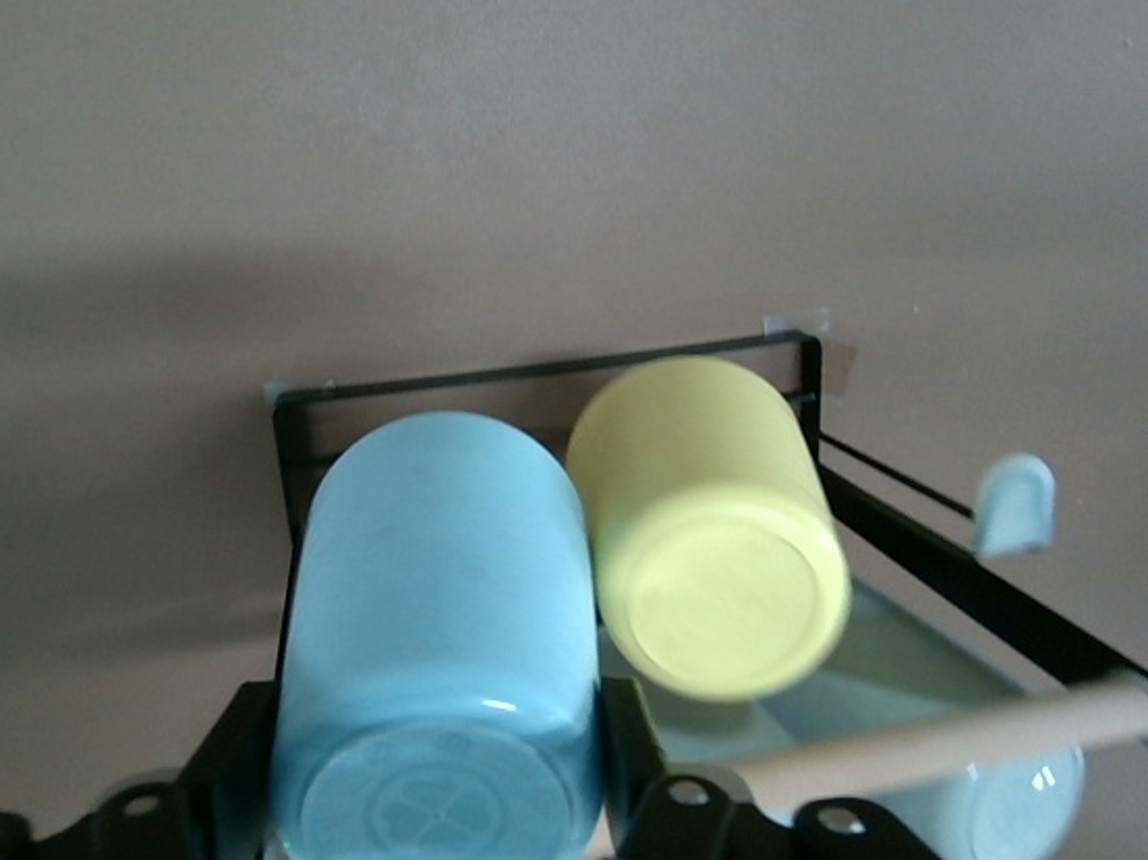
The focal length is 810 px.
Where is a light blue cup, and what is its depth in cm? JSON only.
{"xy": [436, 749], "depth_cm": 12.5}
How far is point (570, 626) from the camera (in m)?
0.148
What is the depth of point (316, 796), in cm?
12.7
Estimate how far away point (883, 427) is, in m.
0.376
